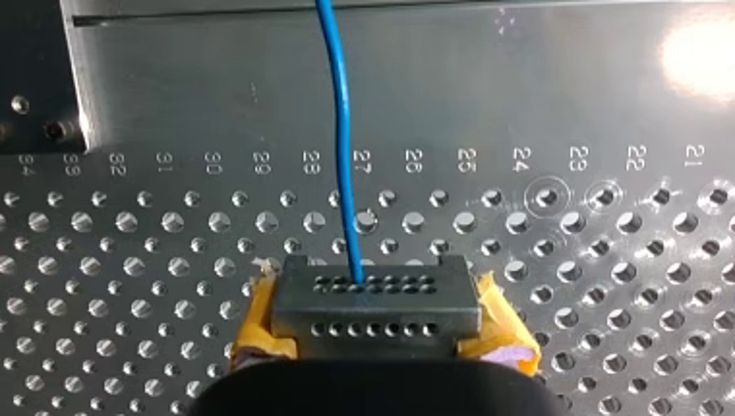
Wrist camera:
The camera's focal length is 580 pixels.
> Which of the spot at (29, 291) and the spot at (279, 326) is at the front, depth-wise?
The spot at (279, 326) is nearer.
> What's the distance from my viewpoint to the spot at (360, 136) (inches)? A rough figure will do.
9 inches or so.
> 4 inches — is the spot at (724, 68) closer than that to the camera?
no
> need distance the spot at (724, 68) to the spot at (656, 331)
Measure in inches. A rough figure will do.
Best guess: 4 inches.
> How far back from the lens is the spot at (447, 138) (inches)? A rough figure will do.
It's about 9 inches away.
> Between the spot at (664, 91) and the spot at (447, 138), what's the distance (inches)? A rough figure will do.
That's roughly 3 inches.
